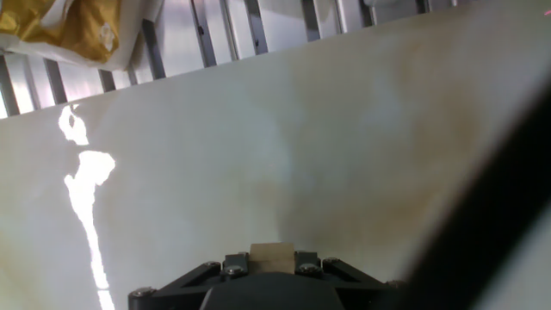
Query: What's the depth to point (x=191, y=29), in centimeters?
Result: Approx. 28.8 cm.
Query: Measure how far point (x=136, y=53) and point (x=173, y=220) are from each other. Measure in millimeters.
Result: Approx. 130 mm.
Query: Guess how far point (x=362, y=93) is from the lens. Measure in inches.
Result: Approx. 11.3 in.
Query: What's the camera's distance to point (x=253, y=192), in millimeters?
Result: Approx. 300 mm.
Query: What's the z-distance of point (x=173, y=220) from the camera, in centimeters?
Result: Approx. 30.6 cm.
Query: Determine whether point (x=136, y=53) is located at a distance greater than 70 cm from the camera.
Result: No.
